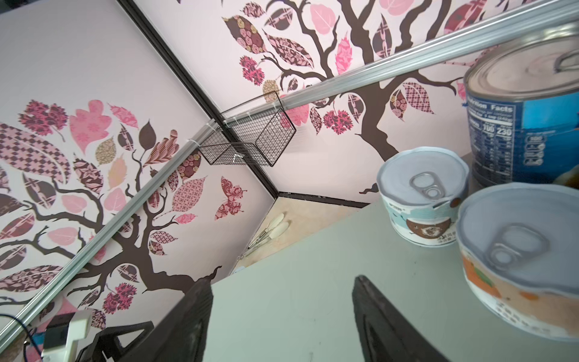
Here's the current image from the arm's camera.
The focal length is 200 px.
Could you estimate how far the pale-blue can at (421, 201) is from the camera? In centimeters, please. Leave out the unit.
18.0
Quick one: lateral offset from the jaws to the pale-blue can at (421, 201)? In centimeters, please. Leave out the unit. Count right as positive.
+12.7
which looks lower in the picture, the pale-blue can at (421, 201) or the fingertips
the fingertips
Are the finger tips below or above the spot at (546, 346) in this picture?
above
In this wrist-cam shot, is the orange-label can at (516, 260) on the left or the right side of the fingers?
right
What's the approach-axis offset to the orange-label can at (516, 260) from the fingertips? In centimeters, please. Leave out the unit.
2.5
